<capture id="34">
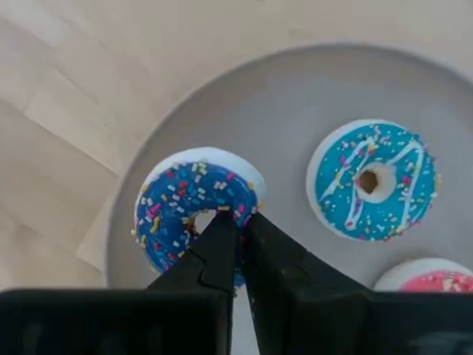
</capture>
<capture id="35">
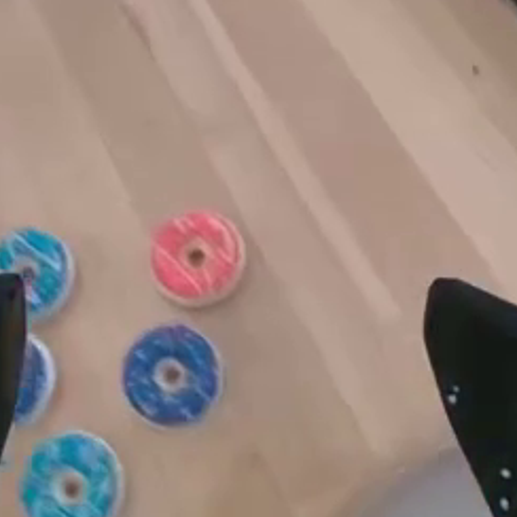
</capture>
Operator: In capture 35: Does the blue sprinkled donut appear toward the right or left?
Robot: left
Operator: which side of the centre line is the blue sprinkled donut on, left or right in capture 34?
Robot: right
